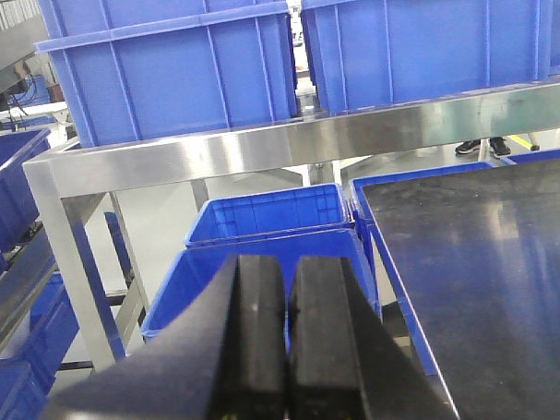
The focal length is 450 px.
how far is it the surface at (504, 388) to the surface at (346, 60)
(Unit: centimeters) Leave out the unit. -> 46.4
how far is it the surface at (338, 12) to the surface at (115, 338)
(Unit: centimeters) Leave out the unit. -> 59.6
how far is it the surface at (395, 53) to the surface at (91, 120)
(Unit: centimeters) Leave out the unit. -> 43.7
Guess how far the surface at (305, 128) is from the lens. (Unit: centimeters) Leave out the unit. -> 59.3
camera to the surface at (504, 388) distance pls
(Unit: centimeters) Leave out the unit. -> 28.3
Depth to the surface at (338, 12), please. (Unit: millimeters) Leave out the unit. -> 599
